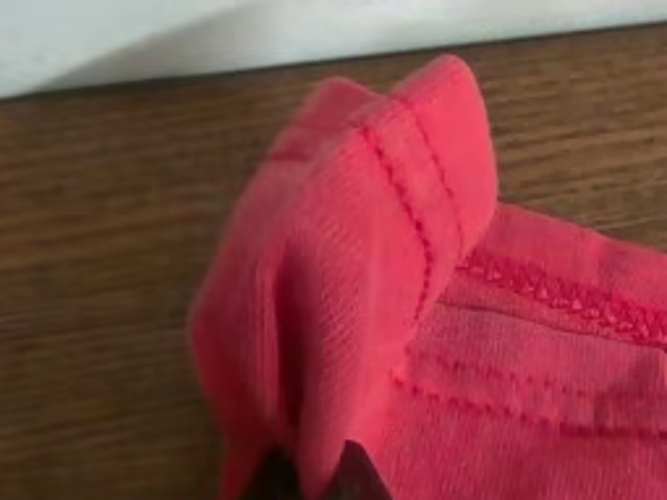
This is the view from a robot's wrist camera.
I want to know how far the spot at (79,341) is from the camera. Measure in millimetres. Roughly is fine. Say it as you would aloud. One hundred twenty-seven millimetres.
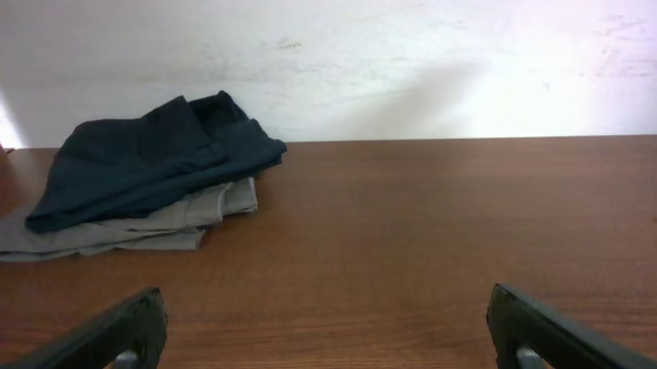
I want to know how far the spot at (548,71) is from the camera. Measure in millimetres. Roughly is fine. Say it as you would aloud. Five hundred seventy-three millimetres.
